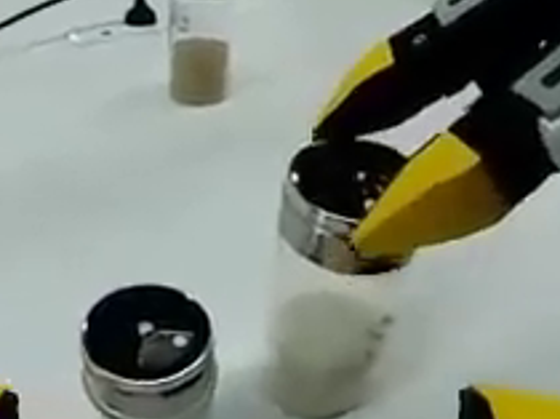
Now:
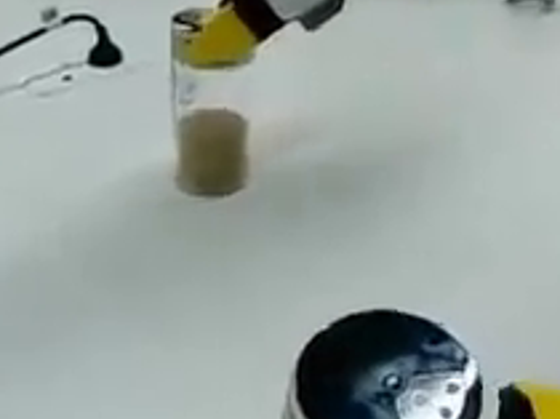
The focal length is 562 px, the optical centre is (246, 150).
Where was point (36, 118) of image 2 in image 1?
[76, 61]
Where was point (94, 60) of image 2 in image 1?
[131, 19]
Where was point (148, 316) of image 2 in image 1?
[170, 207]
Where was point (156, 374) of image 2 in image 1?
[174, 250]
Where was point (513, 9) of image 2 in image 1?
hidden
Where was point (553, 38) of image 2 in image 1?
hidden
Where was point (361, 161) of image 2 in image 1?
hidden
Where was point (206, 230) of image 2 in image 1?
[224, 150]
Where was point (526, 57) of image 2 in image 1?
hidden
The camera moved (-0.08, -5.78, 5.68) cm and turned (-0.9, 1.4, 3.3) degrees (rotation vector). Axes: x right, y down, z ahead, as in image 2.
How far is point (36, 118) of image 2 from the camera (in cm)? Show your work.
Match in image 1: (76, 61)
Lens distortion: too large to triangulate
Depth ≈ 46.9 cm
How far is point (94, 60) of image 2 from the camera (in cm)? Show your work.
Match in image 1: (131, 19)
Lens distortion: small
With the camera's turn undone = (131, 19) rotated by (0.9, -1.4, -3.3) degrees = (108, 16)
Parallax in y = 16 − 60 = -44 px
Pixels from centre = 16 − 150 = -134 px
Depth = (focal length × move down − pixels from centre × move ahead) / parallax = (562 × (-5.78) − (-134) × 5.68) / (-44) = (-3248.36 − (-761.12)) / (-44) = -2487.24 / (-44) = 56.5 cm
